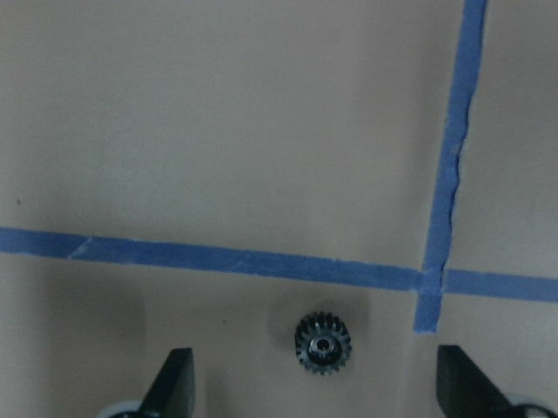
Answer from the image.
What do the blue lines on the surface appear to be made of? Adhesive tape
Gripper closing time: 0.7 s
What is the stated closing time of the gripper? 0.7 s
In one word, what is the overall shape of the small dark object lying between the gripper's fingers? Round
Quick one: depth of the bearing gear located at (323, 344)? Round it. 16 cm
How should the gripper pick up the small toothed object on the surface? Centre the jaws around it and close them gently on opposite sides of its rim.
